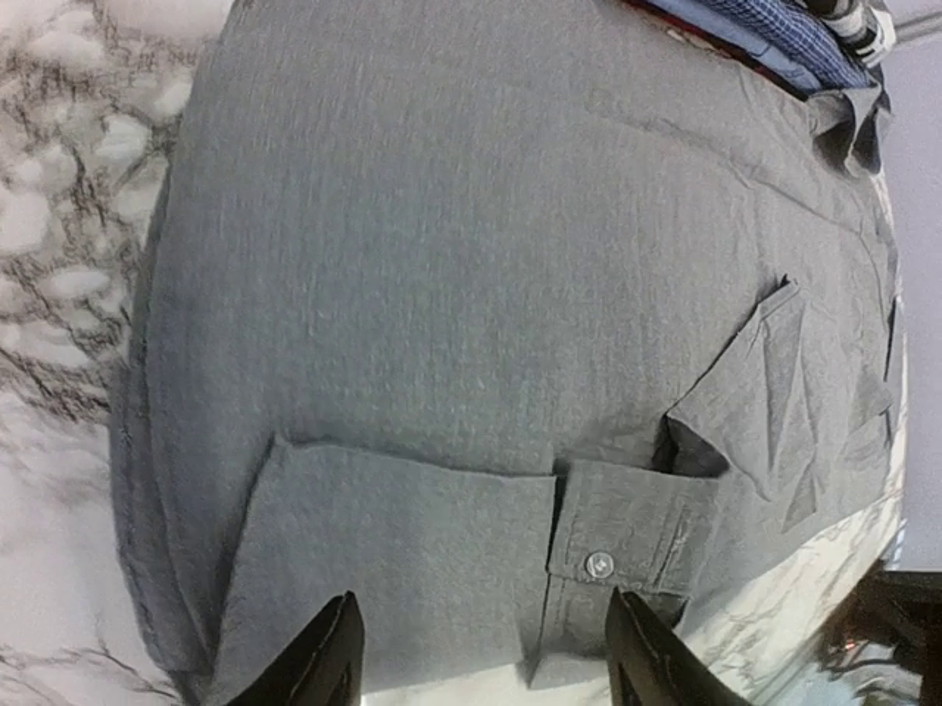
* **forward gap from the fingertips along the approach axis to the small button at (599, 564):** 85 mm.
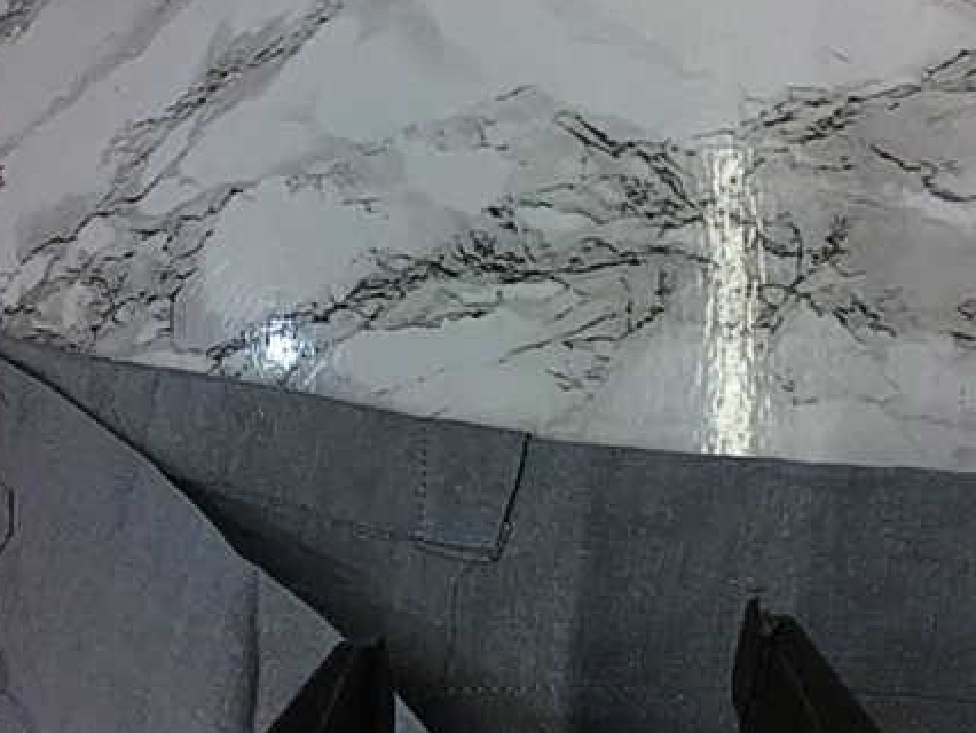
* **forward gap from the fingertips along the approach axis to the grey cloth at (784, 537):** 56 mm.
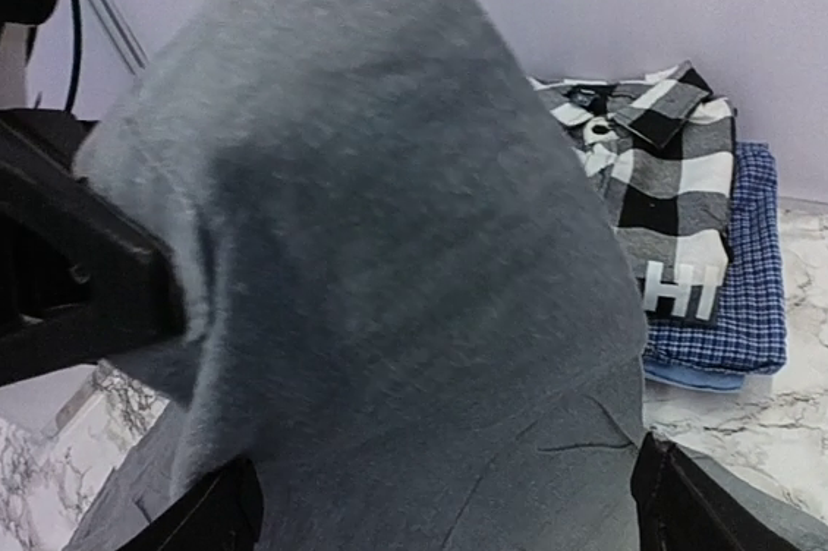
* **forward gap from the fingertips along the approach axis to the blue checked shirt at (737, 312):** 161 mm.
